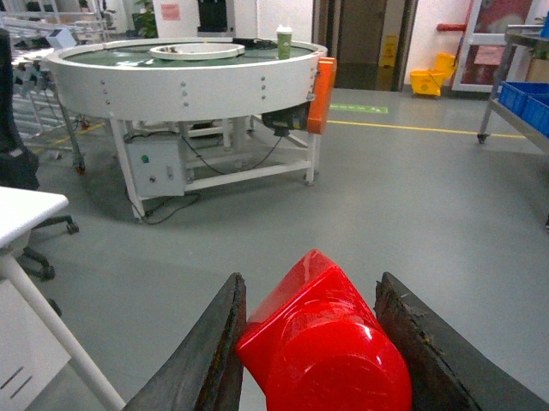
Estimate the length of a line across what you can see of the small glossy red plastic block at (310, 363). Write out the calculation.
Actual size ≈ 2.7 cm
Opposite edges: (265, 393), (376, 320)
Size in the image = √((376 − 265)² + (393 − 320)²) = 133 px
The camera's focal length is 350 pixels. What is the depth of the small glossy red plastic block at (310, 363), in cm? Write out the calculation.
Distance = focal length × actual size ÷ size in the image = 350 × 2.7 ÷ 133 = 7.1 cm
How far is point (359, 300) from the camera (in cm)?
8.1
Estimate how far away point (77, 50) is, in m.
2.206
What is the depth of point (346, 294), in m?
0.083
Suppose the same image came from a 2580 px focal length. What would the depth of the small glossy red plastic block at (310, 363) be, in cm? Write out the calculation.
Distance = focal length × actual size ÷ size in the image = 2580 × 2.7 ÷ 133 = 52.4 cm
